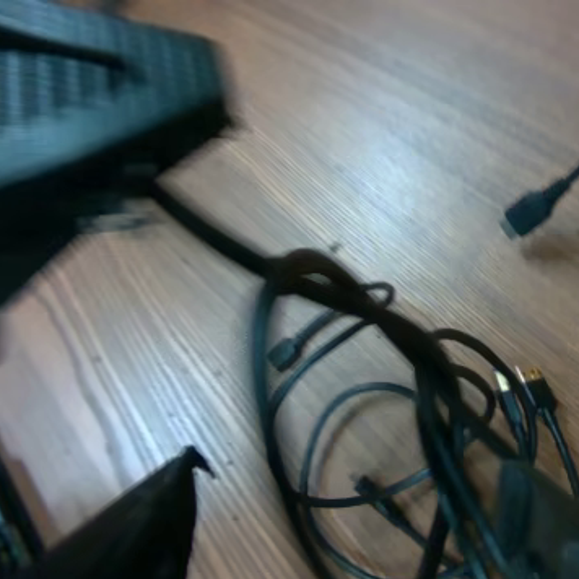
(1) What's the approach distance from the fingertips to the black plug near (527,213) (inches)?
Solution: Still 9.2 inches.
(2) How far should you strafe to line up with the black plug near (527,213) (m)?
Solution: Around 0.102 metres right.
